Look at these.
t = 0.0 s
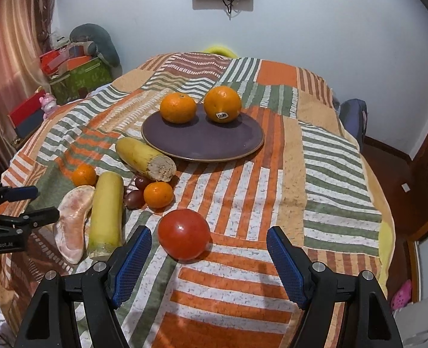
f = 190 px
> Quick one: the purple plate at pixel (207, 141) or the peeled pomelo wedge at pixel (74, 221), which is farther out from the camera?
the purple plate
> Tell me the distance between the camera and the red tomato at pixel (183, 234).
149 mm
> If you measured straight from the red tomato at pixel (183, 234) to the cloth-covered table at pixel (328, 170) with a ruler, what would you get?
226 mm
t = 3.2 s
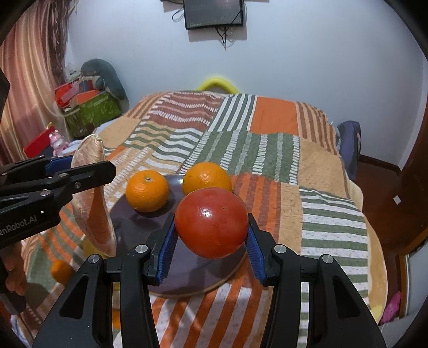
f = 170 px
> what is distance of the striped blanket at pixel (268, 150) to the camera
301 mm
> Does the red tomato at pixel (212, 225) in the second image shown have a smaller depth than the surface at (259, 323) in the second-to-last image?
yes
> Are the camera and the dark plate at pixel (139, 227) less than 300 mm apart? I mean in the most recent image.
yes
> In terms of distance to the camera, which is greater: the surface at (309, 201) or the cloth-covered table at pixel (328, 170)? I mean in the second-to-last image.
the cloth-covered table at pixel (328, 170)
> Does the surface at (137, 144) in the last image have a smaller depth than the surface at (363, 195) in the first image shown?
no
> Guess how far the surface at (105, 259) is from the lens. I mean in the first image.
136 mm
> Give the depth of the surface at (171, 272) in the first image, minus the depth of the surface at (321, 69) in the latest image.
-613 mm
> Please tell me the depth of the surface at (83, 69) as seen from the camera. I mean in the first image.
1034 mm
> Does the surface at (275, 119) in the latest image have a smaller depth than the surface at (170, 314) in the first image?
no
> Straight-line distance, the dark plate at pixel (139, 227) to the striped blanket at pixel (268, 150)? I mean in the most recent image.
259 mm
